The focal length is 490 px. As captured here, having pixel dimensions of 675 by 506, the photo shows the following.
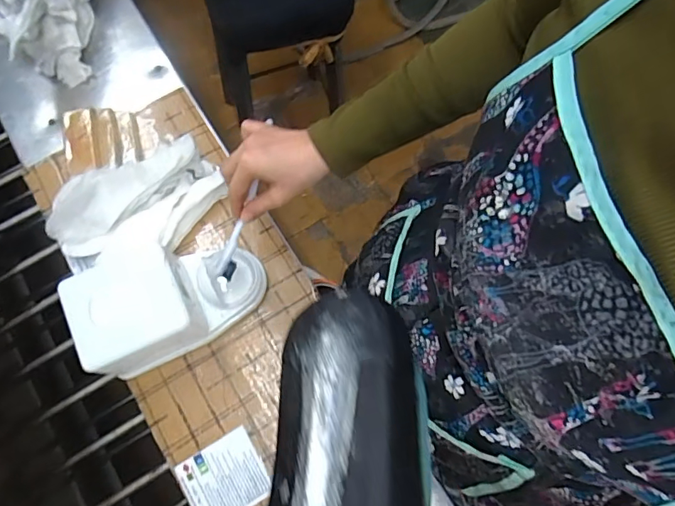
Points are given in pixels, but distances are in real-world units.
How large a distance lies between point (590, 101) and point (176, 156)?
0.453m

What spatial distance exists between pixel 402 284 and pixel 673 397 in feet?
0.794

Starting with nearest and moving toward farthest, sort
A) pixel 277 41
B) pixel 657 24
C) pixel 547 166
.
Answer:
pixel 657 24 → pixel 547 166 → pixel 277 41

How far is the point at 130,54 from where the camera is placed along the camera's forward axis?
660mm

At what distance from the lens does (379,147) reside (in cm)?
46.8

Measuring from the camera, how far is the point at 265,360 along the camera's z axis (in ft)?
1.797

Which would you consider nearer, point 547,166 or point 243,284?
point 547,166

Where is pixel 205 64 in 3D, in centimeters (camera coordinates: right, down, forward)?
(-44.4, -63.1, 161.0)

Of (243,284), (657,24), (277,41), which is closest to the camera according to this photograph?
(657,24)

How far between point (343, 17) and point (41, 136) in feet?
2.198

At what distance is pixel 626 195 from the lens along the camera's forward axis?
0.664ft

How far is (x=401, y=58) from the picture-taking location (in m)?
1.671

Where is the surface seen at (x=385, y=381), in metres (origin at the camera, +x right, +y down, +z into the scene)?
(0.021, 0.058, 0.220)

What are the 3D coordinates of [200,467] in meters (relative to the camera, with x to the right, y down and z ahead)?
(-0.148, 0.231, 0.516)

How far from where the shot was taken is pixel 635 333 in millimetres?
207

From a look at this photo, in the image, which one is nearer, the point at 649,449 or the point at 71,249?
the point at 649,449

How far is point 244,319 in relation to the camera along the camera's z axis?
0.560 m

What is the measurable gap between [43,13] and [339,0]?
607mm

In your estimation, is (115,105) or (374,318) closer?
(374,318)

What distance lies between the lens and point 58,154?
2.018 ft

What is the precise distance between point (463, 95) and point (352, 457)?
35.0 cm

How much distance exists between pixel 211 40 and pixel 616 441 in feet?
5.613

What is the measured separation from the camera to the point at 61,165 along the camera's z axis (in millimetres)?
611
